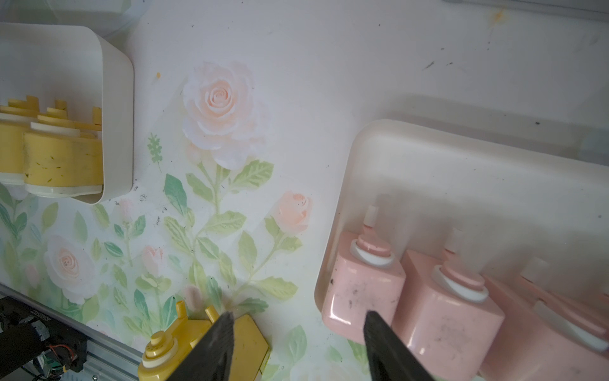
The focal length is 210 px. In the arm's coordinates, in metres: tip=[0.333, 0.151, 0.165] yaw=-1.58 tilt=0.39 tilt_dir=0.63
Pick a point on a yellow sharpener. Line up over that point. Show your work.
Yellow sharpener: pixel (172, 343)
Spot straight below the gripper: (328, 235)
Error right in the picture ~ -0.177 m
Error up in the picture ~ -0.130 m
Picture right, in the arm's axes = (cos(yaw), sin(yaw)) = (cos(-1.58), sin(-1.58)) = (-0.009, -1.000)
Picture up, in the arm's axes = (-sin(yaw), cos(yaw)) = (1.000, -0.009)
Move = error right * picture right + error up * picture up = -0.177 * (-0.009, -1.000) + (-0.130) * (1.000, -0.009) = (-0.128, 0.178) m
Goal = tip + move = (0.333, 0.151) + (-0.128, 0.178) = (0.205, 0.329) m
Length of the move = sqrt((-0.128)**2 + 0.178**2) = 0.219 m
Lined up before the move (within 0.02 m)? 0.219 >= 0.02, so no
